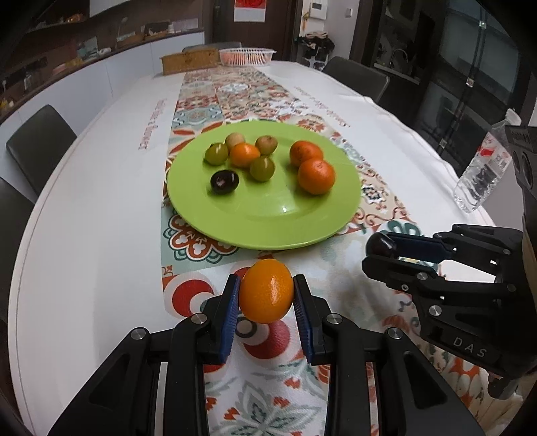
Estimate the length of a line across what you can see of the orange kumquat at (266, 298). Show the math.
Physical span ≈ 3.7 cm
Edge pixels: (266, 258), (266, 324)
Apparent span = 324 − 258 = 66 px
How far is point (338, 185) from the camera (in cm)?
21.7
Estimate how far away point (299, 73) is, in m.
0.649
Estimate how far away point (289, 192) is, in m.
0.217
